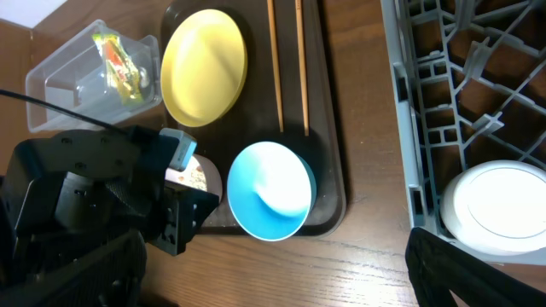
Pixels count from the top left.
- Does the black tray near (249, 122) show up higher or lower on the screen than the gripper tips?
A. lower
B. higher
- B
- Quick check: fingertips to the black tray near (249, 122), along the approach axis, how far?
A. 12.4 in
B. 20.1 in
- A
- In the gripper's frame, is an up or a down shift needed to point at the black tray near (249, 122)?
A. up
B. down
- B
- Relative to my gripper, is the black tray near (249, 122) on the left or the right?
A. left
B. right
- A
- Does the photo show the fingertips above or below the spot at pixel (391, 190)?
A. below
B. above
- A
